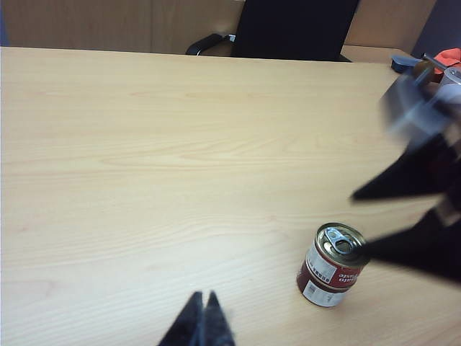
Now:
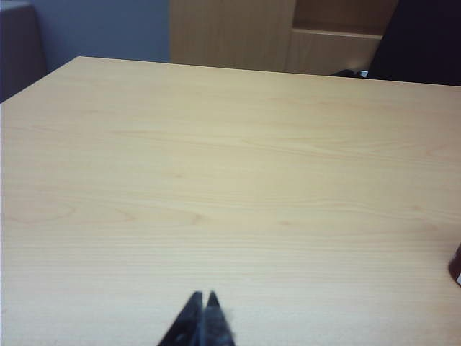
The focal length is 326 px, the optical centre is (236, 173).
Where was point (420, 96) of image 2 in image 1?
[278, 77]
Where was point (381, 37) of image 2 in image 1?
[243, 1]
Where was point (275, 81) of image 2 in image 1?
[136, 66]
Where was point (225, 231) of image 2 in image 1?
[85, 296]
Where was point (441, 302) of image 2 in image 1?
[291, 320]
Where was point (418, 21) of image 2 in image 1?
out of view
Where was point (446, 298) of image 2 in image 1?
[295, 315]
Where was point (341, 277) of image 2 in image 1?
hidden
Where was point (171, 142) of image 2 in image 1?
[9, 178]
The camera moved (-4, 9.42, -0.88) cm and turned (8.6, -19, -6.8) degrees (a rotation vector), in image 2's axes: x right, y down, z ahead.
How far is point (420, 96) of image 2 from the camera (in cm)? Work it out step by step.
In image 1: (278, 77)
Lens distortion: small
With the camera's turn undone = (278, 77) rotated by (-8.6, 19, 6.8) degrees = (403, 134)
Disparity in y = 134 - 96 = 38 px
Pixels from centre = 134 - 173 = -39 px
Depth = (focal length · move down - pixels from centre · move ahead) / disparity = (326 · 9.42 - (-39) · (-0.88)) / 38 = (3070.92 - 34.32) / 38 = 3036.6 / 38 = 79.9 cm
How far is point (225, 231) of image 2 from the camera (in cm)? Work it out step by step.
In image 1: (85, 296)
Lens distortion: small
With the camera's turn undone = (85, 296) rotated by (-8.6, 19, 6.8) degrees = (182, 328)
Disparity in y = 328 - 231 = 97 px
Pixels from centre = 328 - 173 = 155 px
Depth = (focal length · move down - pixels from centre · move ahead) / disparity = (326 · 9.42 - 155 · (-0.88)) / 97 = (3070.92 - (-136.4)) / 97 = 3207.32 / 97 = 33.1 cm
